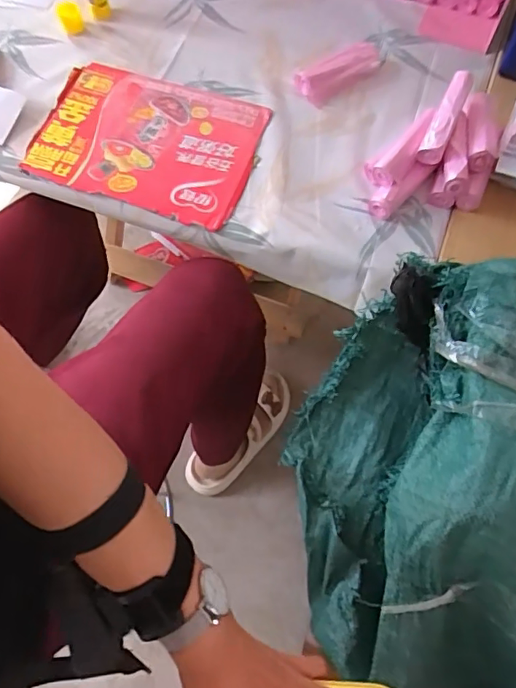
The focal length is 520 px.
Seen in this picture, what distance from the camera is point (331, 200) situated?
63.8 cm

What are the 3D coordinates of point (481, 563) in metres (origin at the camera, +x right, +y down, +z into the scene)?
(0.174, 0.170, 0.404)

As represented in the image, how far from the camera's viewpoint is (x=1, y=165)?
665 millimetres

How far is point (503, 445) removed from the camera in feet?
1.415

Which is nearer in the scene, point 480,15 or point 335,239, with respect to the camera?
point 335,239

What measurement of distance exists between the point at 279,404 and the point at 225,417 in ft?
1.035

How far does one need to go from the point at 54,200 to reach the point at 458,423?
1.864ft

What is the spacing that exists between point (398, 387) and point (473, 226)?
8.60 inches

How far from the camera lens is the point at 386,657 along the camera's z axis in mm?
408

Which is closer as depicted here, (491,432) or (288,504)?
(491,432)

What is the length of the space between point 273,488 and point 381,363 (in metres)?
0.525

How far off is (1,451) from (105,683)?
2.790 ft

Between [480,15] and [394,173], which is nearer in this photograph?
[394,173]

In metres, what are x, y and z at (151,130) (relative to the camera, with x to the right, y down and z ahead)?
(-0.140, -0.280, 0.682)

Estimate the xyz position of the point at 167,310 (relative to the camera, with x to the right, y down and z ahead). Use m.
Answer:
(-0.095, -0.035, 0.547)

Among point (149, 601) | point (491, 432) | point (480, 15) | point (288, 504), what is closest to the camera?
point (149, 601)

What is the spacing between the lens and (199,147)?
673 mm

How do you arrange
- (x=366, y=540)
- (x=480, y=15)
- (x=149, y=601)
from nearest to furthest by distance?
(x=149, y=601)
(x=366, y=540)
(x=480, y=15)

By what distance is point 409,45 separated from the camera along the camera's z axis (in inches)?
29.44

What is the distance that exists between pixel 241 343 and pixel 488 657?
377 millimetres

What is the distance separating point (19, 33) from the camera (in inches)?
29.49

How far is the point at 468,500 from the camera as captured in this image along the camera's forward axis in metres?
0.419

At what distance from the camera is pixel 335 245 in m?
0.601
